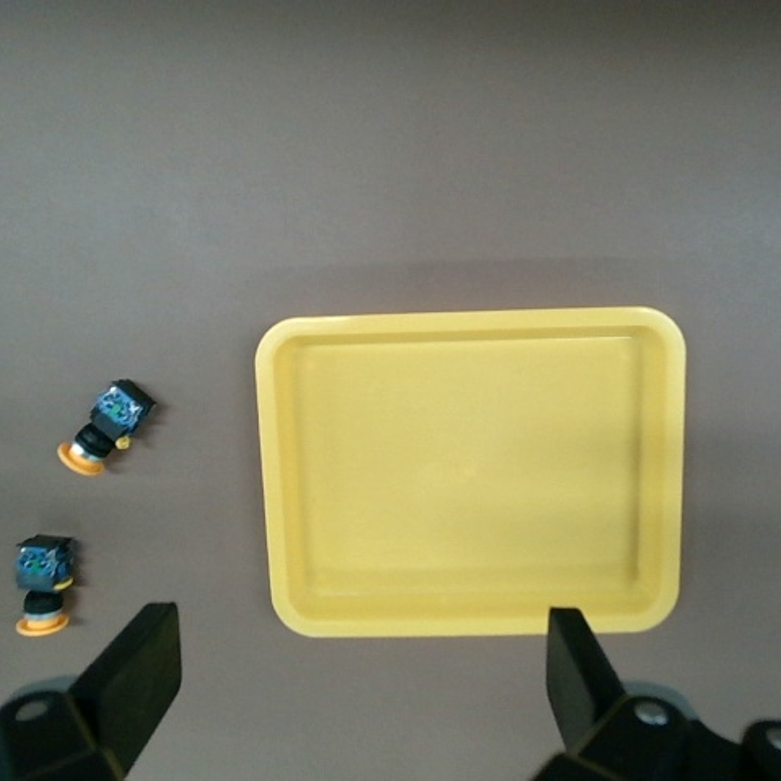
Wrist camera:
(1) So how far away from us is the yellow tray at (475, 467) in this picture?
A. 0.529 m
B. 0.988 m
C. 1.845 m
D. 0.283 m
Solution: A
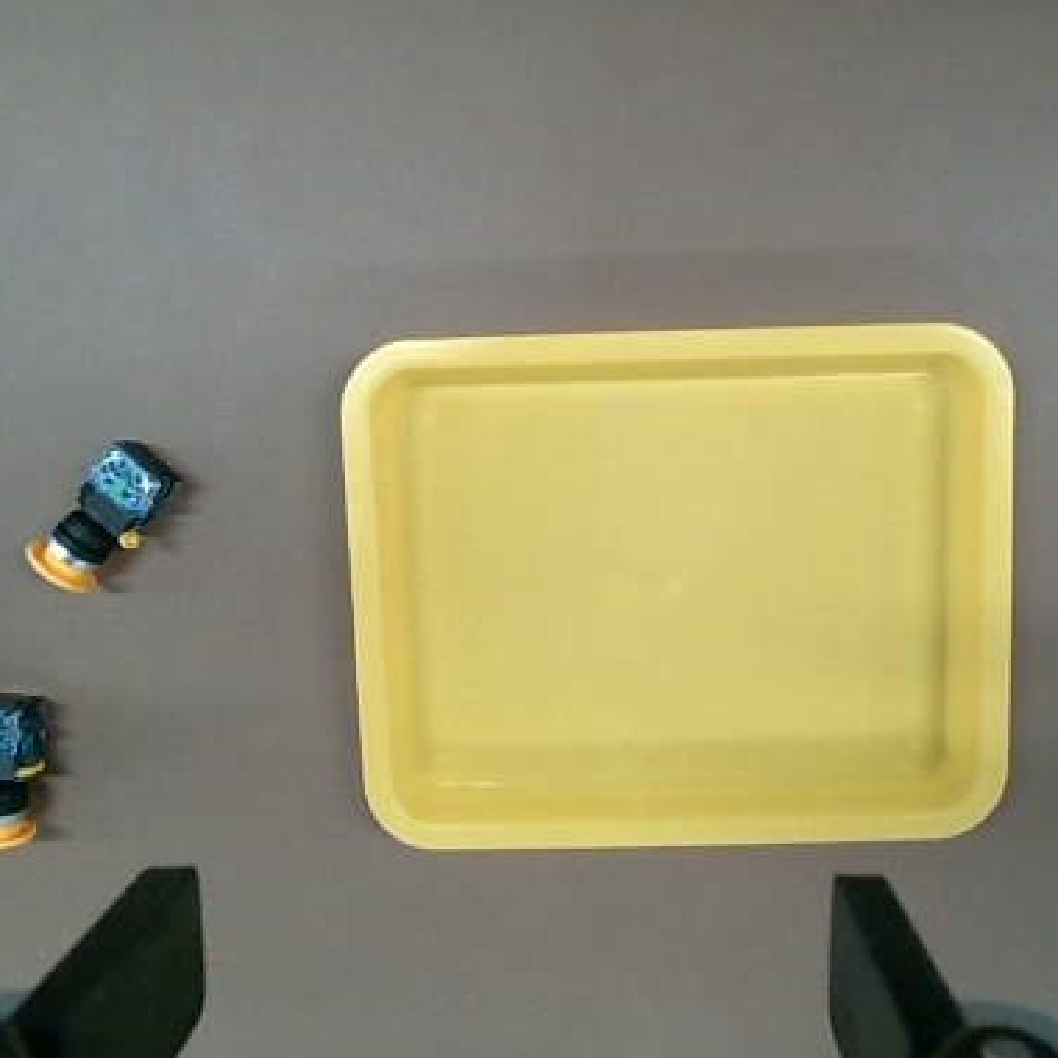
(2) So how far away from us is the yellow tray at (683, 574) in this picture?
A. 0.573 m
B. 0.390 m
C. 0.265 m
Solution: A
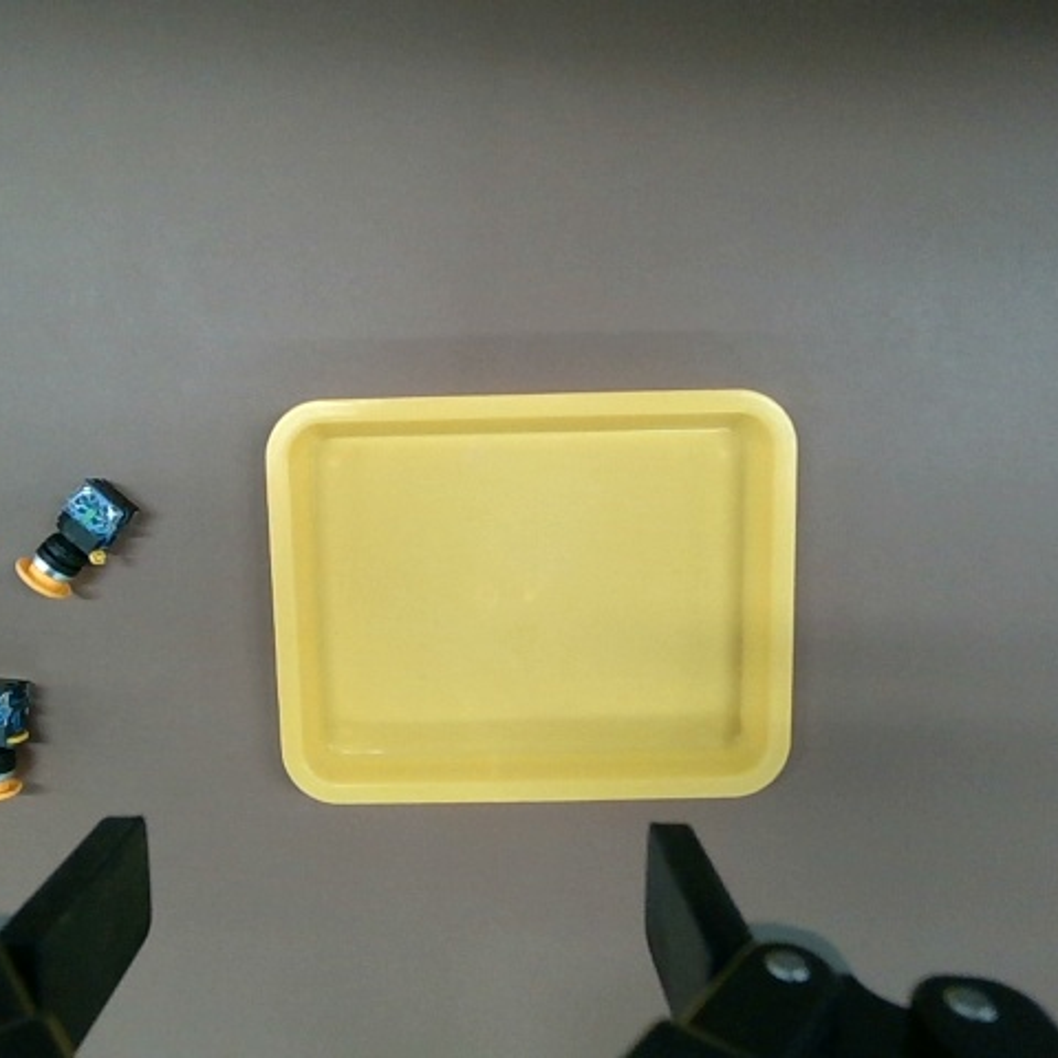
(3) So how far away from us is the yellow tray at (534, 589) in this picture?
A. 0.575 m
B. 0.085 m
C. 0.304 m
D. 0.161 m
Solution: A
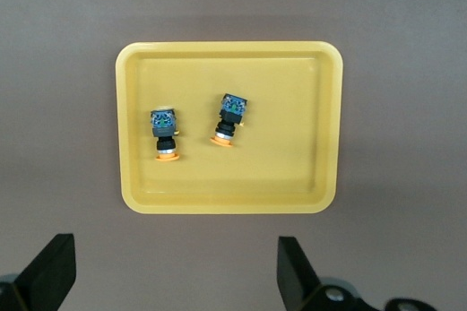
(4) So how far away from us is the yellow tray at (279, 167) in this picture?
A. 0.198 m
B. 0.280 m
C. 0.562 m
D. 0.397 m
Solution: C
